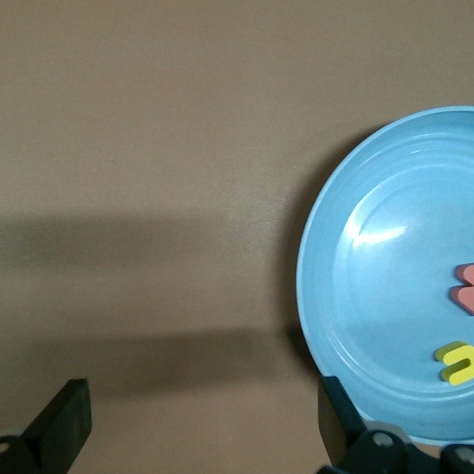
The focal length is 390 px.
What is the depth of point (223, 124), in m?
0.230
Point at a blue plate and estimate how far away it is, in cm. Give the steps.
Location: (319, 259)
Endpoints: (422, 112), (422, 443)
Apparent size = 443 - 112 = 331 px
True size ≈ 18.9 cm
Depth = focal length × true size / apparent size = 390 × 18.9 / 331 = 22.3 cm
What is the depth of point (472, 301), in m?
0.240
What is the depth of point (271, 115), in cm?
23.3
